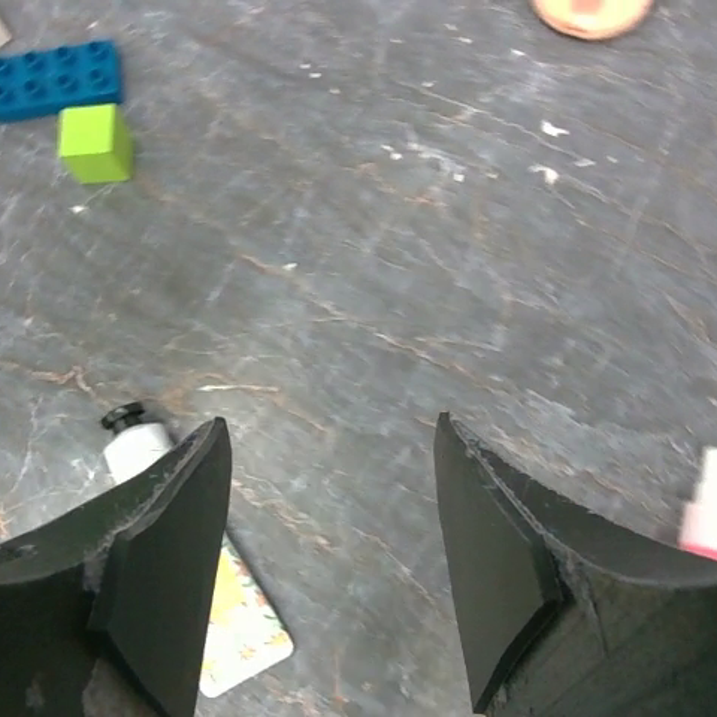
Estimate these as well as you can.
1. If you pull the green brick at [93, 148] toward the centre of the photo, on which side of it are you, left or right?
right
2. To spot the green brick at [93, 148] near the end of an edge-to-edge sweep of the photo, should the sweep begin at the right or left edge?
right
